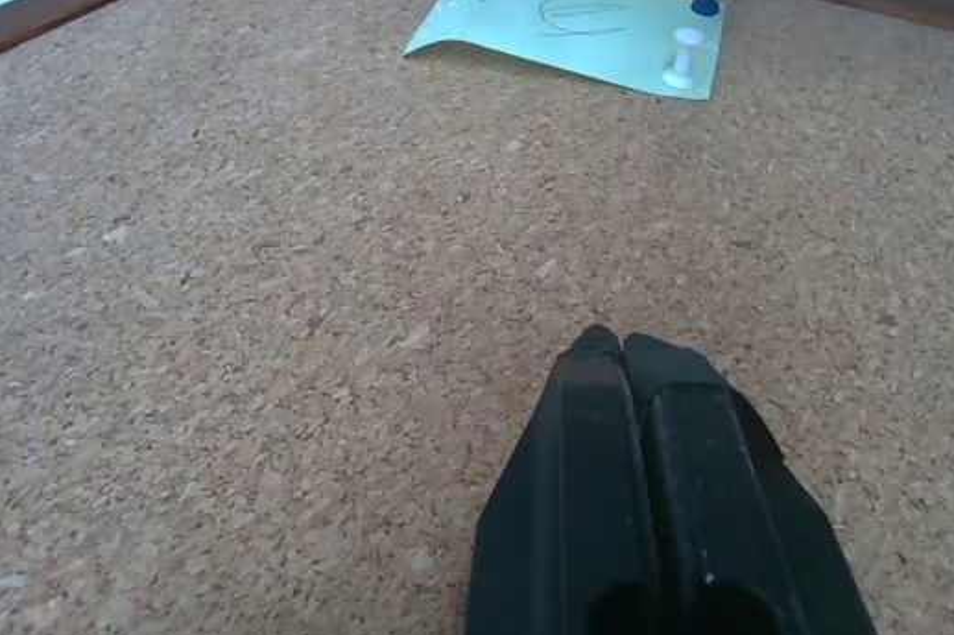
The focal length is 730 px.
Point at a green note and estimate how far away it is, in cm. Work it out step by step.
Pixel: (589, 24)
Edges: (438, 2), (719, 46)
Size in pixels = sqrt((719 - 438)**2 + (46 - 2)**2) = 284 px
Actual size ~ 7.2 cm
Depth = focal length * actual size / size in pixels = 730 * 7.2 / 284 = 18.5 cm
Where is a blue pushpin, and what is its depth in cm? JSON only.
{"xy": [703, 4], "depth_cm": 18.8}
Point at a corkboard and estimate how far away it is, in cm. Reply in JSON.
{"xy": [286, 263], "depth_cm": 12.4}
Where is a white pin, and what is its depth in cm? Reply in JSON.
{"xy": [676, 78], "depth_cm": 16.4}
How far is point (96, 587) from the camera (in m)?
0.086
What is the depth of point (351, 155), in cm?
14.5
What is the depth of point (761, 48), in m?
0.178
